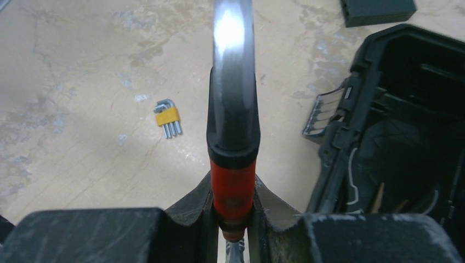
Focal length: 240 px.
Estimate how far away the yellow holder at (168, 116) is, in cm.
37.1
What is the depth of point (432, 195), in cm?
30.2
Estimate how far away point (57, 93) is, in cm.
38.6
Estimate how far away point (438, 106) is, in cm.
32.7
